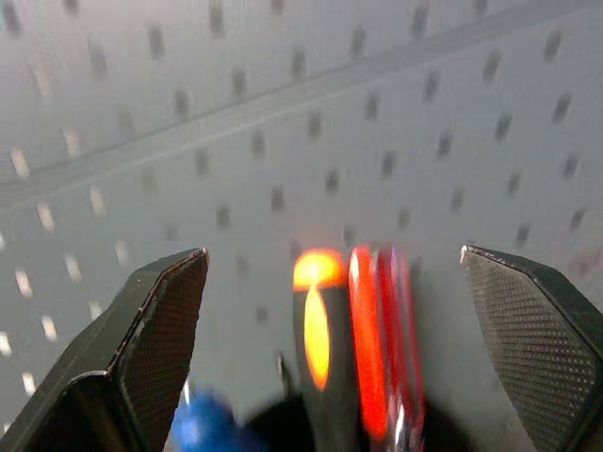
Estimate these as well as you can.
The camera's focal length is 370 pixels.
Question: Is the point at (46,249) more distant from the camera than 10 cm? True or false?
Answer: True

Question: From where this photo was taken, how far away is the point at (238,127)? Give it in cm.
Answer: 16.6 cm

Question: please estimate depth for the point at (560,383)
Give it in cm.
Answer: 6.4 cm

Question: What is the direct line distance between the point at (78,151) and the point at (386,79)? Give it in cm.
Answer: 14.3 cm

Question: How far away does the point at (192,169) sit from the point where this was shot? Give it in cm.
Answer: 17.1 cm

